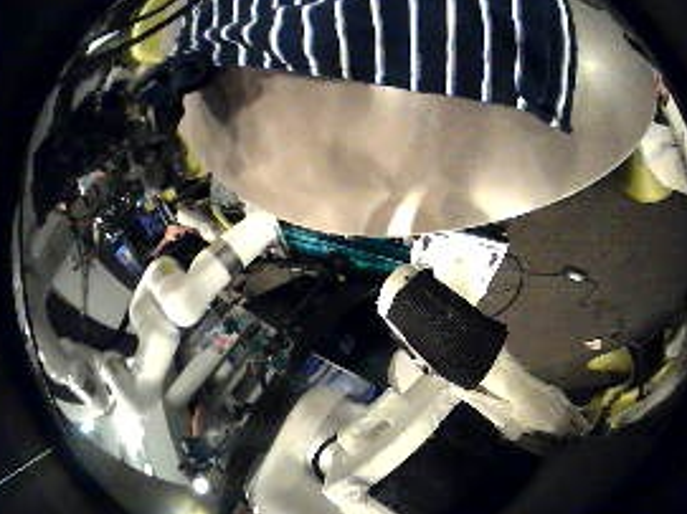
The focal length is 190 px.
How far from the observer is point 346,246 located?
0.40m

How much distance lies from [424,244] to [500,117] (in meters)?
0.21

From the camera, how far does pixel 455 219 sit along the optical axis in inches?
6.95

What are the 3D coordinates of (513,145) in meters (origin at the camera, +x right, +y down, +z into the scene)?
(0.136, -0.090, 0.103)

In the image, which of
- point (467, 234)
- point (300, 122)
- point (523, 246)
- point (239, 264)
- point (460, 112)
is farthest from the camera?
point (523, 246)

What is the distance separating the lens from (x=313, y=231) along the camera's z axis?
0.43 meters

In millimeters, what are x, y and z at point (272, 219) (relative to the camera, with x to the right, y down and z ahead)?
(-174, -91, 449)

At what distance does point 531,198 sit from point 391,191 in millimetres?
141

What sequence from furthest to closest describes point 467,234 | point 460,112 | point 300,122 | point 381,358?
point 381,358
point 467,234
point 300,122
point 460,112

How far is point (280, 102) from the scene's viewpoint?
184mm

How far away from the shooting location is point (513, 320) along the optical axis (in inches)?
42.57

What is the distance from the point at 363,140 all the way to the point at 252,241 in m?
0.36

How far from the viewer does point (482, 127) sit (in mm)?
109

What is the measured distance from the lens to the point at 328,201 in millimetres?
252

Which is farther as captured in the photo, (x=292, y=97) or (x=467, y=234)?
(x=467, y=234)

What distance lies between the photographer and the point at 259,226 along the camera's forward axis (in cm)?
44.4

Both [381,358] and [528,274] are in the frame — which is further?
[528,274]

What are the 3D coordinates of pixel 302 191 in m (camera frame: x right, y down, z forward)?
(-0.059, -0.094, 0.264)

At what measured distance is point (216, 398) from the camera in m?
3.26

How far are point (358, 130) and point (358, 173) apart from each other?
48 millimetres

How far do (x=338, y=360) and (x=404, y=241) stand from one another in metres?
0.23

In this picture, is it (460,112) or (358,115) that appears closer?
(460,112)
